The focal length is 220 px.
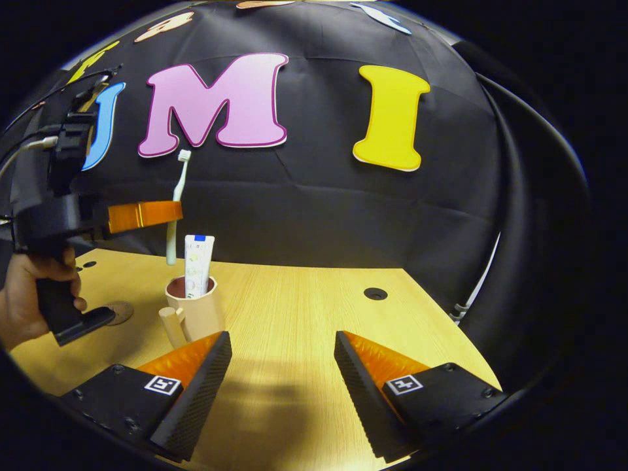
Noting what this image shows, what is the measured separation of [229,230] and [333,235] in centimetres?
26.4

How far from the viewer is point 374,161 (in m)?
0.436

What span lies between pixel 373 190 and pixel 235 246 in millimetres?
381

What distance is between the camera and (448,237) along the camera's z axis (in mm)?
533

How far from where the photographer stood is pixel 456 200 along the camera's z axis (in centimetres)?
48.2

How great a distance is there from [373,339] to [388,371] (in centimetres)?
25.6

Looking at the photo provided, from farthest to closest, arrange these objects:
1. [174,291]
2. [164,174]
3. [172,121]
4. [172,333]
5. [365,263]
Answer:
[365,263]
[164,174]
[172,121]
[174,291]
[172,333]

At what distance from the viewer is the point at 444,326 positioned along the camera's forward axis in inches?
12.82

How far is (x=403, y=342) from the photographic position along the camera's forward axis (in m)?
0.291

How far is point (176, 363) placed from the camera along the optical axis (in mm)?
76

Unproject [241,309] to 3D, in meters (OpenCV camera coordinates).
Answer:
(-0.134, 0.159, 0.357)

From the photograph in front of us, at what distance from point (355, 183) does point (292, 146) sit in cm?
16.7

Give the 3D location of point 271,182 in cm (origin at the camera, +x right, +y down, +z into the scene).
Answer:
(-9.2, -13.4, 44.3)

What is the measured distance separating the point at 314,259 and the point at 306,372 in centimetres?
35.8

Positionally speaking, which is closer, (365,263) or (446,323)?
(446,323)

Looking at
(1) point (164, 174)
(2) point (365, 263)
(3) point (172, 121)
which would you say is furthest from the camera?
(2) point (365, 263)

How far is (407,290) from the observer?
0.468 m

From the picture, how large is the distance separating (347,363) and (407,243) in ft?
1.661

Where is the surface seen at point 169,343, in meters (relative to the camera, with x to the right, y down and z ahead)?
(-0.217, 0.192, 0.226)

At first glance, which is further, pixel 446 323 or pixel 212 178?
pixel 212 178

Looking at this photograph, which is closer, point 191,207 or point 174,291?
point 174,291

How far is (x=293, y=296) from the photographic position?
0.425 m

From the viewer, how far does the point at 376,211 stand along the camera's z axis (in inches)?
19.63
